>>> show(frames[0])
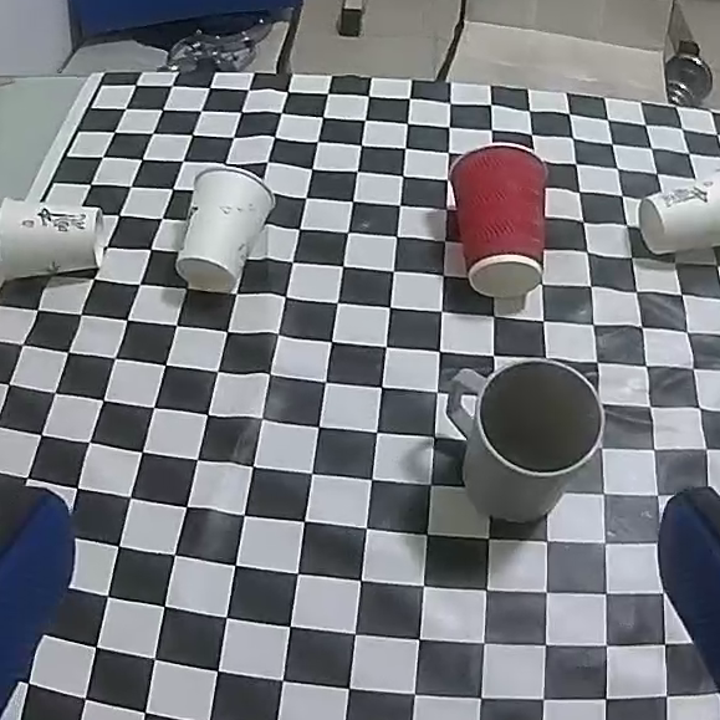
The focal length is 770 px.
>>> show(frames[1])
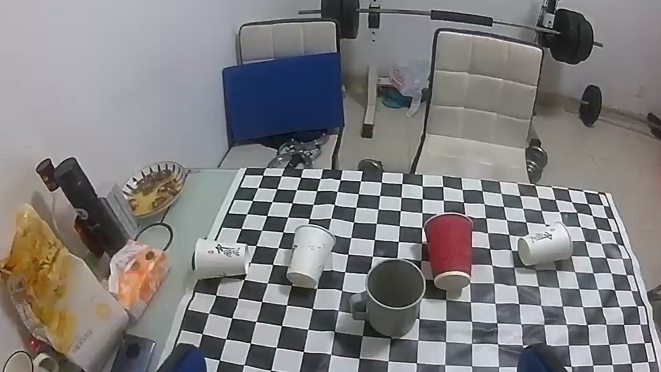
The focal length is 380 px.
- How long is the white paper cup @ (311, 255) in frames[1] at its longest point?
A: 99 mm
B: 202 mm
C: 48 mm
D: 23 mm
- A
